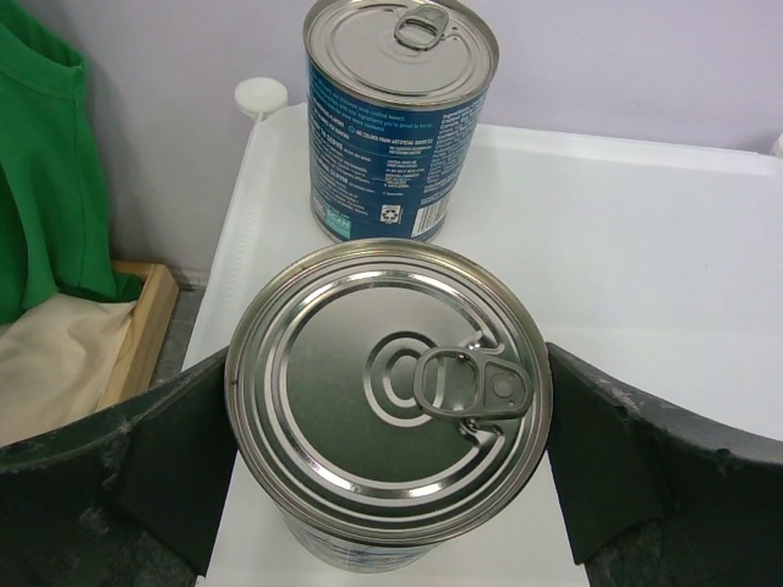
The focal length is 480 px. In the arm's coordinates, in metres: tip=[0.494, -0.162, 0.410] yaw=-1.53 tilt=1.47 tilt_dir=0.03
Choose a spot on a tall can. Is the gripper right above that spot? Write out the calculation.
Tall can: at (400, 70)
Spot straight below the gripper: (391, 354)
Offset right in the picture ≈ 0.002 m
Offset up in the picture ≈ 0.125 m
Picture right, in the arm's axes = (cos(yaw), sin(yaw)) = (cos(-1.53), sin(-1.53)) = (0.041, -0.999)
Picture up, in the arm's axes = (-sin(yaw), cos(yaw)) = (0.999, 0.041)
Move = offset right × picture right + offset up × picture up = 0.002 × (0.041, -0.999) + 0.125 × (0.999, 0.041) = (0.125, 0.003) m
New position = tip + move = (0.494, -0.162) + (0.125, 0.003) = (0.619, -0.159) m
Distance to move = √(0.125² + 0.003²) = 0.125 m
Lined up (within 0.02 m)? 0.125 ≥ 0.02, so no
